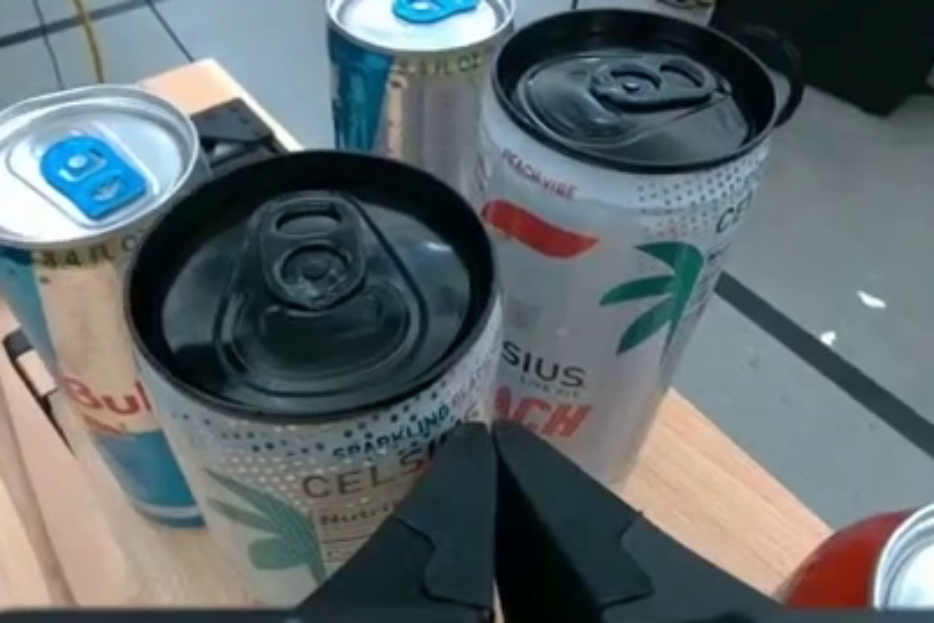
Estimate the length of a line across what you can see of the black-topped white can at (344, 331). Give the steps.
Actual size ≈ 5.6 cm
Endpoints: (170, 446), (487, 238)
Size in the image = √((487 − 170)² + (446 − 238)²) = 379 px
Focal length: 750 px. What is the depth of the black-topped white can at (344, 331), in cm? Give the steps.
Depth = focal length × actual size / size in the image = 750 × 5.6 / 379 = 11.1 cm
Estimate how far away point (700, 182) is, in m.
0.130
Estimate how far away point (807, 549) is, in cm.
24.3
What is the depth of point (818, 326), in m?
1.606
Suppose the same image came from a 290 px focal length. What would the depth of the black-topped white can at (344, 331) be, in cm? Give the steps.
Depth = focal length × actual size / size in the image = 290 × 5.6 / 379 = 4.3 cm
